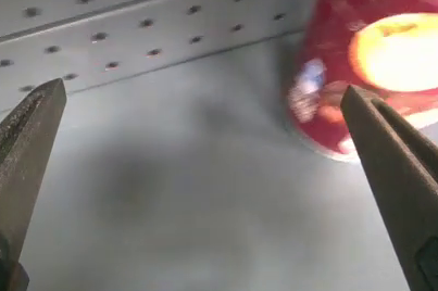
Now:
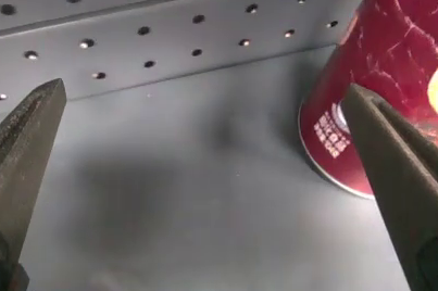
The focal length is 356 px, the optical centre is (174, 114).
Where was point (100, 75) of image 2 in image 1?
[111, 65]
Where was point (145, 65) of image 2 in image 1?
[150, 54]
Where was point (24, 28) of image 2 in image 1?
[45, 27]
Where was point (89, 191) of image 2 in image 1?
[107, 165]
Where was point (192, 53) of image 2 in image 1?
[191, 41]
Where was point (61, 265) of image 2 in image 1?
[87, 226]
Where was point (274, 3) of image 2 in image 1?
out of view
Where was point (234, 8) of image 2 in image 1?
out of view
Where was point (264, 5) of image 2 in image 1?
out of view
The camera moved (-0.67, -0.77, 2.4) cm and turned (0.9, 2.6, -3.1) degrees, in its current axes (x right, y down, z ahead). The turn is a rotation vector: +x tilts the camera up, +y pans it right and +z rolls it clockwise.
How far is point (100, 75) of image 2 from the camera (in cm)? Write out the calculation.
In image 1: (111, 65)
Lens distortion: small
Corrected for the turn = (111, 65) rotated by (-0.9, -2.6, 3.1) degrees = (97, 66)
Shift in y = 66 - 75 = -9 px, too small to triangulate
Depth ~ 17.7 cm
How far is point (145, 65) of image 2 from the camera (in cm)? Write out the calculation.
In image 1: (150, 54)
Lens distortion: small
Corrected for the turn = (150, 54) rotated by (-0.9, -2.6, 3.1) degrees = (137, 58)
Shift in x = 137 - 145 = -8 px, too small to triangulate
Depth ~ 17.9 cm
